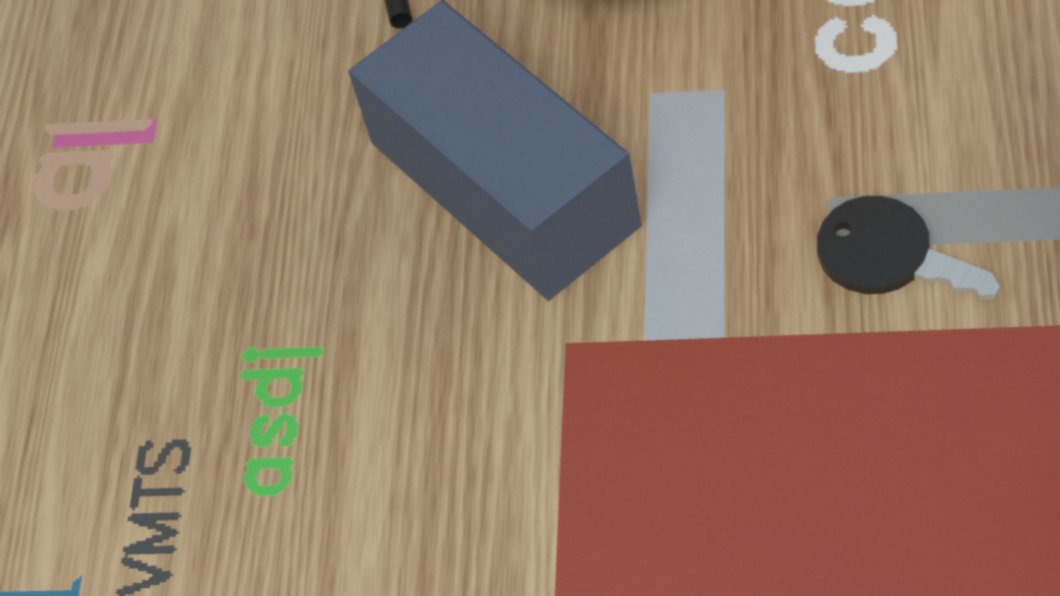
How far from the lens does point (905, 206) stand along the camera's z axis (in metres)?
0.56

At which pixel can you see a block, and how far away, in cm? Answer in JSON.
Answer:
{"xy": [497, 149], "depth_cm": 54.8}

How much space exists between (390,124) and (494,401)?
0.242 feet

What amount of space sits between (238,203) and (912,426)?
0.584 ft

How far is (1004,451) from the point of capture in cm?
52.2

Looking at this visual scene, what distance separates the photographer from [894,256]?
1.807 ft

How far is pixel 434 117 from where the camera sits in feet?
1.82

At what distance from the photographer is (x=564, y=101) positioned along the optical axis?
553 millimetres

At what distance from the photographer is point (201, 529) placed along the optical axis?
0.54 metres

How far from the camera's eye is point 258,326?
569mm

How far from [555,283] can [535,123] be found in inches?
1.49

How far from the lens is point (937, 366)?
1.760ft

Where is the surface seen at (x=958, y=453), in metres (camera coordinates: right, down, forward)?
(0.095, 0.034, 0.524)

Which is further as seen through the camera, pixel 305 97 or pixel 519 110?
pixel 305 97

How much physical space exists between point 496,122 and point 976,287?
11.7 centimetres

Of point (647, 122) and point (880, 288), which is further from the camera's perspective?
point (647, 122)

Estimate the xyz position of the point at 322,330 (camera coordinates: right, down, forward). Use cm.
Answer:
(-5.0, 0.8, 56.5)
